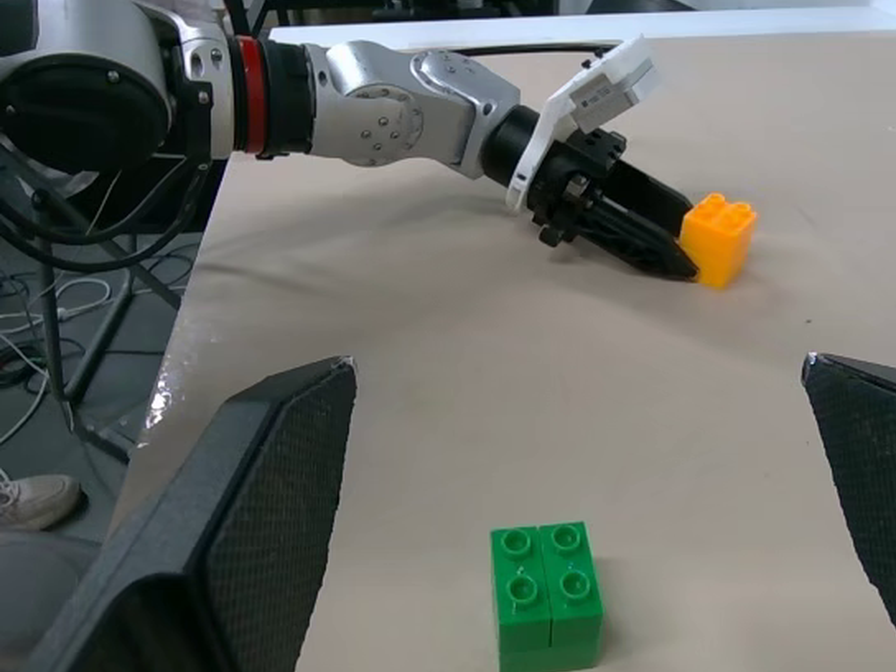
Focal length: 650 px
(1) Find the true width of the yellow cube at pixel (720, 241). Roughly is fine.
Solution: 4 cm
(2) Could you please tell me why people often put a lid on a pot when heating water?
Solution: A lid keeps heat and steam in, so the water boils sooner.
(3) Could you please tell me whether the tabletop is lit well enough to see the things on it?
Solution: Yes, the tabletop is lit well enough to see the things on it clearly.
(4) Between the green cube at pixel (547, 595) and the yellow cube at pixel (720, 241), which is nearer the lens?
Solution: the green cube
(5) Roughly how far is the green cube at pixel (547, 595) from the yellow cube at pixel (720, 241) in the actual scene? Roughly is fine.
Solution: 22 cm
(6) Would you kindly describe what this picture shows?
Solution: A robot arm with a black gripper reaches across a beige table to an orange toy brick, while green toy bricks sit nearer the camera between two dark gripper fingers.
